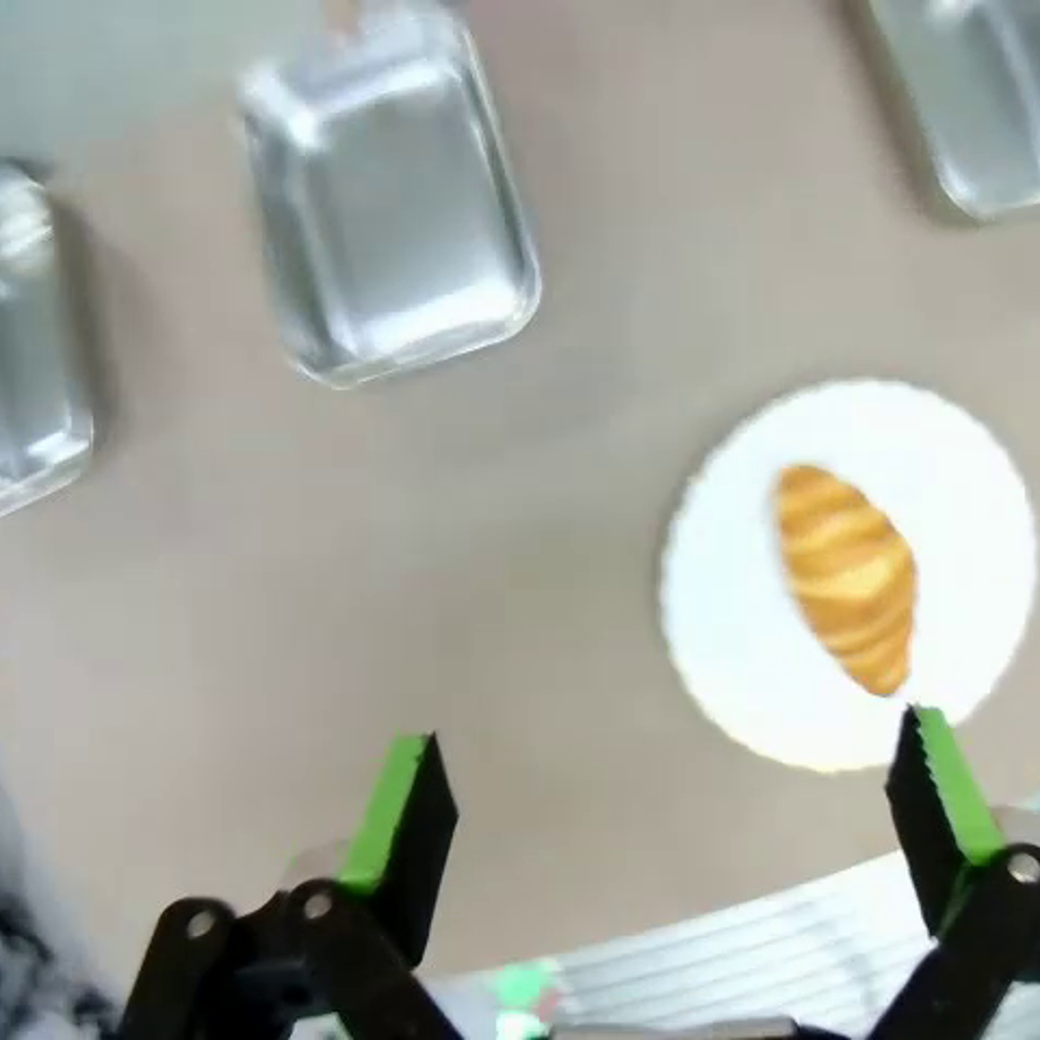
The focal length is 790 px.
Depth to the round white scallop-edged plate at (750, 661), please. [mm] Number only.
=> 432
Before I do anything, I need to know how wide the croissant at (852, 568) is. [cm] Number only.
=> 6.6
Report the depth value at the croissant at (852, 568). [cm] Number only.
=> 39.1
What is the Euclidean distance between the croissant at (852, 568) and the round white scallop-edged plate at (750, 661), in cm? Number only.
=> 8.2
